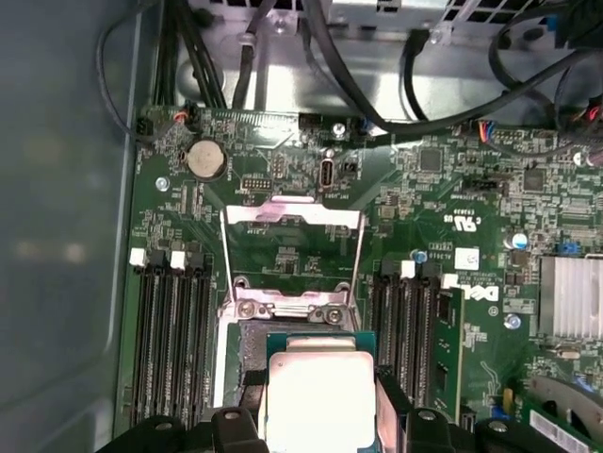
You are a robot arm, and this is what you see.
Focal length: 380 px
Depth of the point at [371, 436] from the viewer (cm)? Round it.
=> 15
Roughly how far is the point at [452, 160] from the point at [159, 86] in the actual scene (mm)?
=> 176
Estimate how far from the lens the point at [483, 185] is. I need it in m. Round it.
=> 0.20
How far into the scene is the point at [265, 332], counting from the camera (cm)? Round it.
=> 20
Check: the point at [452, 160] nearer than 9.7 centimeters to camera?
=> No.
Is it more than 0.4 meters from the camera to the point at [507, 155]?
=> No.
